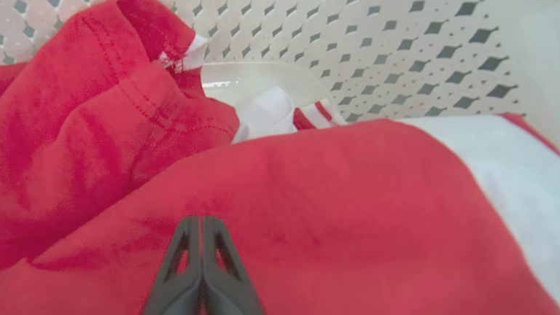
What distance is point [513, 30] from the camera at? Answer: 14.4 cm
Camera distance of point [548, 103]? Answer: 14.4 cm
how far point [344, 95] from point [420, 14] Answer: 5.4 cm
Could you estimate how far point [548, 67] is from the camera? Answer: 14.1 cm
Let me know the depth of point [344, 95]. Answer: 20.1 cm
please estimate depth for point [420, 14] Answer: 15.9 cm
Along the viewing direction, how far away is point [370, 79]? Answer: 18.7 cm
